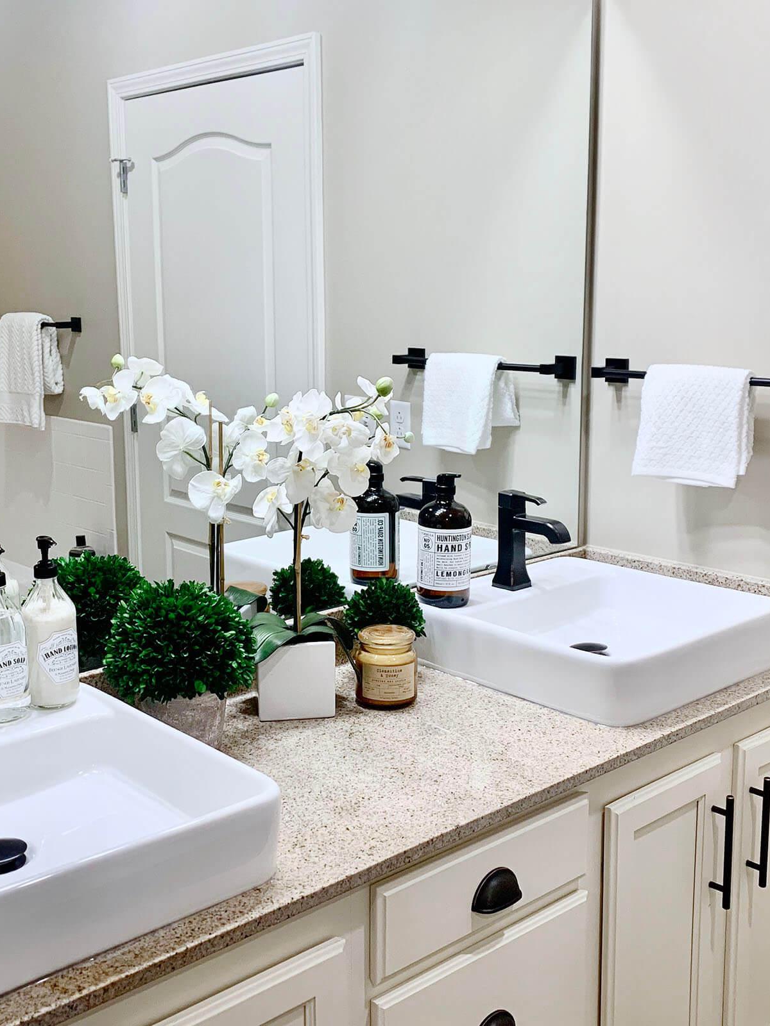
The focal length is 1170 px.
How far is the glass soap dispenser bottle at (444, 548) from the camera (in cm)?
199.0
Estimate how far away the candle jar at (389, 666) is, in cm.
175.2
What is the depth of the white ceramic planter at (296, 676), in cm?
171.3
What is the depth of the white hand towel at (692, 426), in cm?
206.1
